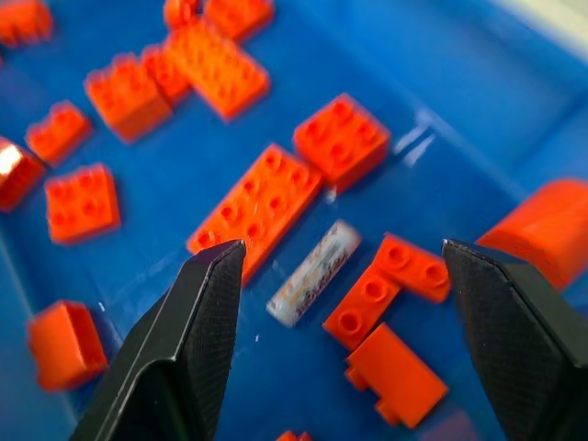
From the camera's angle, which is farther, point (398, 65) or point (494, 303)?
point (398, 65)

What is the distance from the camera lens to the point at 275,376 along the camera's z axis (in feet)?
0.472

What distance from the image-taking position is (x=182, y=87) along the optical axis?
0.203m

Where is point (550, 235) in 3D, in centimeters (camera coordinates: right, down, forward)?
(8.4, 0.5, 11.6)

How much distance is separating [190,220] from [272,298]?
0.186 feet

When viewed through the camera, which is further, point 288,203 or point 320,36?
point 320,36

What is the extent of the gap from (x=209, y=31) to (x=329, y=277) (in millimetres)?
162

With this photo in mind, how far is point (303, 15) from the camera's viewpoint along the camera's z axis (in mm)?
216

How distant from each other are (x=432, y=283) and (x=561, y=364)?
0.082 meters

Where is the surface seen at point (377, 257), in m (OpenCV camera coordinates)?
(0.035, 0.015, 0.146)

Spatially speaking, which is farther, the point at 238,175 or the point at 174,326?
the point at 238,175

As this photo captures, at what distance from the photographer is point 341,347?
14.5 centimetres

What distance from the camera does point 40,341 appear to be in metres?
0.145

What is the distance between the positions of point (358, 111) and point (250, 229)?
74mm

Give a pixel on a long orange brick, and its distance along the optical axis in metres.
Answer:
(256, 210), 0.163 metres

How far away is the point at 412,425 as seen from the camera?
12.3 cm

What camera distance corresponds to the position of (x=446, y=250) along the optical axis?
102 mm

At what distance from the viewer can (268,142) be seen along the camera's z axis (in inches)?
7.39

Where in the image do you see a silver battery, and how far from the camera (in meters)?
[315, 273], 0.150 meters

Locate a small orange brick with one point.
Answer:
(384, 282)
